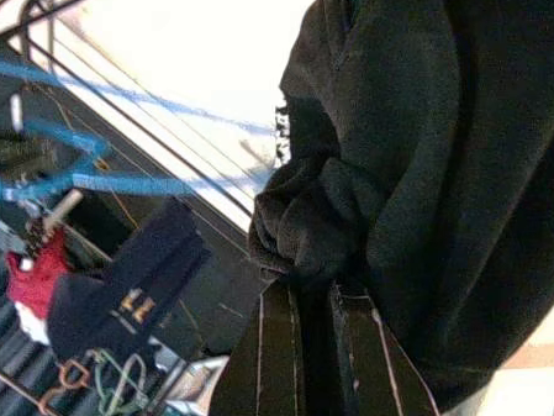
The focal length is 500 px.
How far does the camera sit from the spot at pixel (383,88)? 10.1 cm
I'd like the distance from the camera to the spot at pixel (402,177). 10.0 cm
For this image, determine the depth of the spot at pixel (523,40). 9.5 cm
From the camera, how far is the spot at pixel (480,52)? 9.7 cm
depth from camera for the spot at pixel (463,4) 9.8 cm
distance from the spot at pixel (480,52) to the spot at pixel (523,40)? 0.8 cm
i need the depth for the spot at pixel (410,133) 10.2 cm
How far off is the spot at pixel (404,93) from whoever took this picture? 10.1 cm
